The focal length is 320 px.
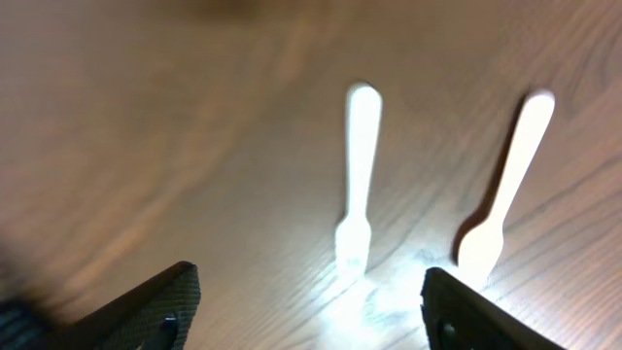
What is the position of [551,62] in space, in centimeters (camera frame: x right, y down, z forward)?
(18.4, -8.4, 23.6)

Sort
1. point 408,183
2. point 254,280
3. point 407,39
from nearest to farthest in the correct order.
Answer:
point 407,39 → point 408,183 → point 254,280

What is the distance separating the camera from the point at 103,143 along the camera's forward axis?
0.270 meters

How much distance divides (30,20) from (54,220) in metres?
0.170

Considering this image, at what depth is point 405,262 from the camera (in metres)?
0.274

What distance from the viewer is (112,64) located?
0.257 m

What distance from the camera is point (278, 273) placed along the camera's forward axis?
28.3cm

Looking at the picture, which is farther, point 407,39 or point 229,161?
point 229,161

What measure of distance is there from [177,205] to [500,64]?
0.287m

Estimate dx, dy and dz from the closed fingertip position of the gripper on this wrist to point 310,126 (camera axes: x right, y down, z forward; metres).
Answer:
(0.002, -0.073, 0.162)

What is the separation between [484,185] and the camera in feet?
0.842

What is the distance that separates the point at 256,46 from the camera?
0.248 metres

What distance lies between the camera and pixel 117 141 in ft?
0.883

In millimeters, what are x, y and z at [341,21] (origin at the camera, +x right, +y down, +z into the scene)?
(26, -116, 240)

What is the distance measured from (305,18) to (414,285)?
24.0 centimetres

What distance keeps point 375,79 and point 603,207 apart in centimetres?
21.2

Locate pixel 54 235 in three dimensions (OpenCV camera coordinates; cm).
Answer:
(-23.5, 5.8, 29.0)

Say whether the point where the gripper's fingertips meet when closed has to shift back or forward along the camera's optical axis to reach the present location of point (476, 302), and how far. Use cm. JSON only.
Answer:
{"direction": "back", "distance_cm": 2.4}

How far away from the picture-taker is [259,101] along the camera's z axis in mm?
256

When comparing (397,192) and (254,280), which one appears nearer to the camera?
(397,192)

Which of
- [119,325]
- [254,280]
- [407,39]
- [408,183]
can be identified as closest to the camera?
[119,325]

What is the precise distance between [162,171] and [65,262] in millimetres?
137

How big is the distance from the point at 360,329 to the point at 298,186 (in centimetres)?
14.5

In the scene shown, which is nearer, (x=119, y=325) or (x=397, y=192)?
(x=119, y=325)

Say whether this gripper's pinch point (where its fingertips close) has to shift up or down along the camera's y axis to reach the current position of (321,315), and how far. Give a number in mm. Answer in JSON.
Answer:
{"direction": "down", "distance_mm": 95}

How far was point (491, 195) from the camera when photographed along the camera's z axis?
0.847ft

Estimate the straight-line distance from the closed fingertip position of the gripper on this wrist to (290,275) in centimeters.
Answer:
19.7
